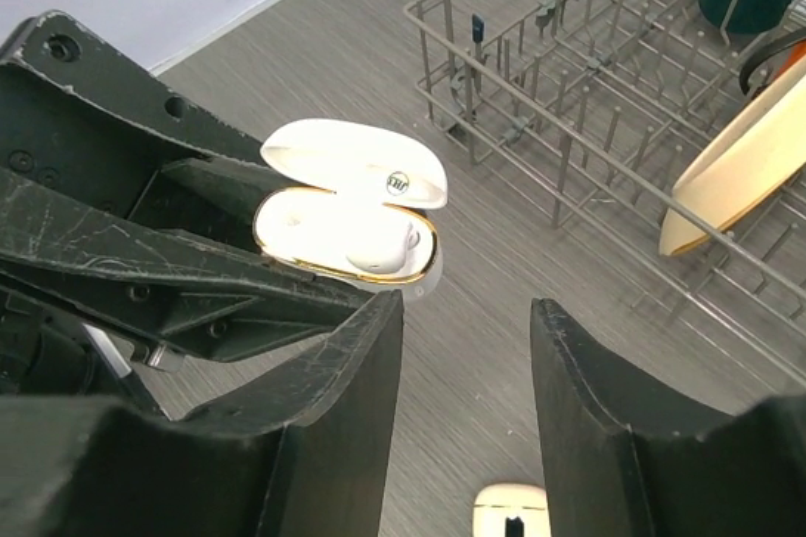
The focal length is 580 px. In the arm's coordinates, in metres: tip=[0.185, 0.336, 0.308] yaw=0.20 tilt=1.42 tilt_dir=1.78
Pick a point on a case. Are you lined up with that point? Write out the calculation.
Case: at (347, 238)
Spot straight below the gripper: (489, 483)
Offset right in the image ≈ -0.031 m
Offset up in the image ≈ 0.019 m
Image right, in the arm's axes = (cos(yaw), sin(yaw)) = (cos(0.20), sin(0.20)) = (0.980, 0.199)
Image up, in the arm's axes = (-sin(yaw), cos(yaw)) = (-0.199, 0.980)
Move = offset right × image right + offset up × image up = -0.031 × (0.980, 0.199) + 0.019 × (-0.199, 0.980) = (-0.034, 0.012) m
Goal = tip + move = (0.185, 0.336) + (-0.034, 0.012) = (0.151, 0.348) m
Length of the move = √((-0.034)² + 0.012²) = 0.036 m
Lined up (within 0.02 m)? 0.036 ≥ 0.02, so no
